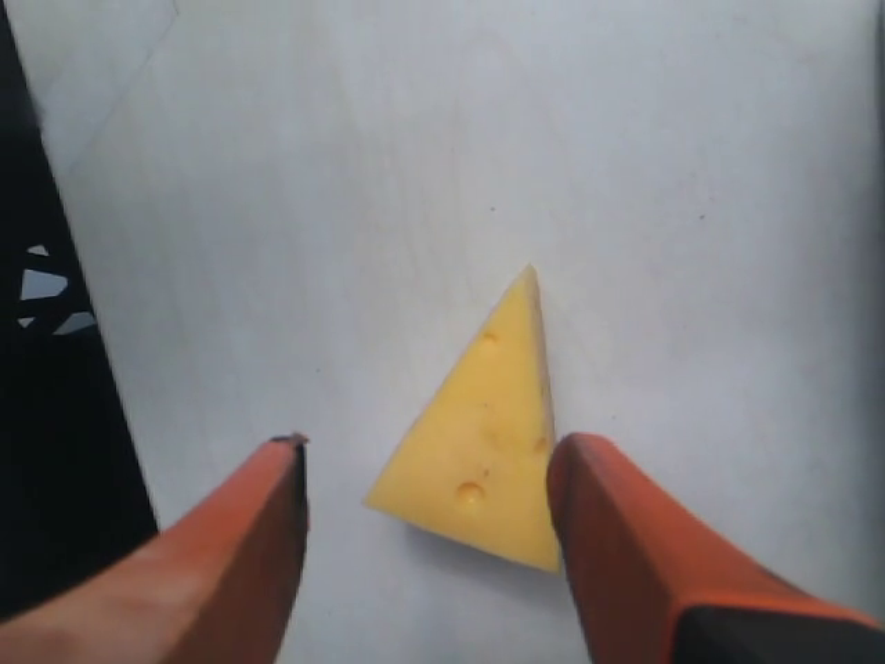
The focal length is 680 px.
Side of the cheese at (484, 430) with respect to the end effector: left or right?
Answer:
right
